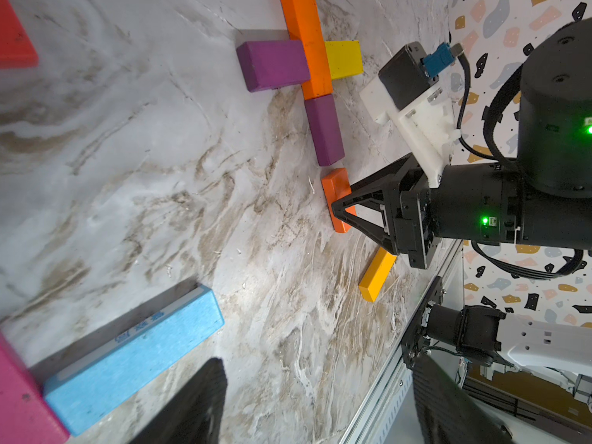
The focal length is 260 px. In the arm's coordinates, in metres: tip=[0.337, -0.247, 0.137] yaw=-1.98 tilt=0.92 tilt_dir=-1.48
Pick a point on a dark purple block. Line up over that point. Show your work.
Dark purple block: pixel (274, 65)
Where the gripper would land: (186, 294)
Error right in the picture ≈ 0.066 m
Error up in the picture ≈ 0.154 m
Picture right, in the arm's axes = (cos(yaw), sin(yaw)) = (cos(-1.98), sin(-1.98)) = (-0.398, -0.917)
Picture up, in the arm's axes = (-sin(yaw), cos(yaw)) = (0.917, -0.398)
Move = error right · picture right + error up · picture up = 0.066 · (-0.398, -0.917) + 0.154 · (0.917, -0.398) = (0.115, -0.122) m
Goal = tip + move = (0.337, -0.247) + (0.115, -0.122) = (0.452, -0.369) m
Length of the move = √(0.115² + (-0.122)²) = 0.168 m
Lined up already (within 0.02 m)? 0.168 ≥ 0.02, so no
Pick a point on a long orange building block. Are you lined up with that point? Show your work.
Long orange building block: pixel (297, 2)
Where the gripper would land: (186, 294)
Error right in the picture ≈ 0.092 m
Error up in the picture ≈ 0.209 m
Picture right, in the arm's axes = (cos(yaw), sin(yaw)) = (cos(-1.98), sin(-1.98)) = (-0.398, -0.917)
Picture up, in the arm's axes = (-sin(yaw), cos(yaw)) = (0.917, -0.398)
Move = error right · picture right + error up · picture up = 0.092 · (-0.398, -0.917) + 0.209 · (0.917, -0.398) = (0.155, -0.168) m
Goal = tip + move = (0.337, -0.247) + (0.155, -0.168) = (0.492, -0.415) m
Length of the move = √(0.155² + (-0.168)²) = 0.229 m
Lined up (within 0.02 m)? 0.229 ≥ 0.02, so no
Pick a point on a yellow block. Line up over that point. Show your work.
Yellow block: pixel (343, 51)
Where the gripper would land: (186, 294)
Error right in the picture ≈ 0.154 m
Error up in the picture ≈ 0.197 m
Picture right, in the arm's axes = (cos(yaw), sin(yaw)) = (cos(-1.98), sin(-1.98)) = (-0.398, -0.917)
Picture up, in the arm's axes = (-sin(yaw), cos(yaw)) = (0.917, -0.398)
Move = error right · picture right + error up · picture up = 0.154 · (-0.398, -0.917) + 0.197 · (0.917, -0.398) = (0.119, -0.220) m
Goal = tip + move = (0.337, -0.247) + (0.119, -0.220) = (0.456, -0.467) m
Length of the move = √(0.119² + (-0.220)²) = 0.250 m
Lined up already (within 0.02 m)? 0.250 ≥ 0.02, so no
